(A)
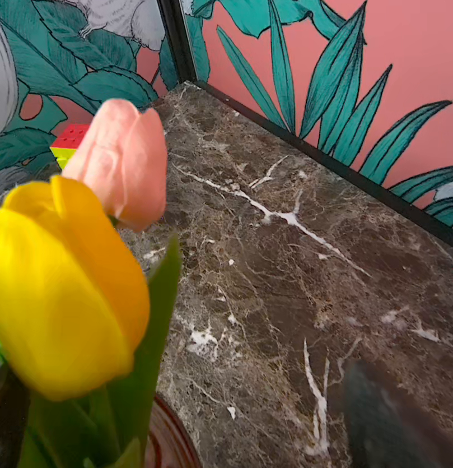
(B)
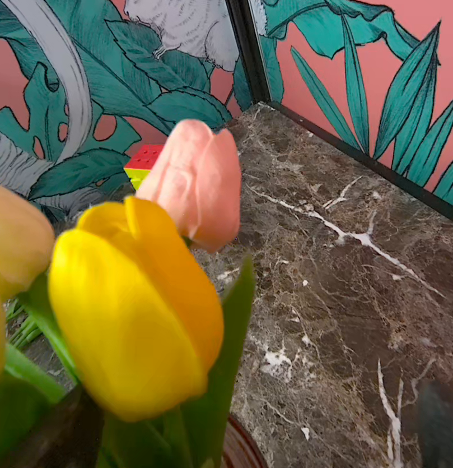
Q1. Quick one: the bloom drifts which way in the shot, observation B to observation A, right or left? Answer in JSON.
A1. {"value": "left"}

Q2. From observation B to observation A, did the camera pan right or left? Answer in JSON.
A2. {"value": "right"}

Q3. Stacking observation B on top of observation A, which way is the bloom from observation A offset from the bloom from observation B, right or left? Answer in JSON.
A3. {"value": "left"}

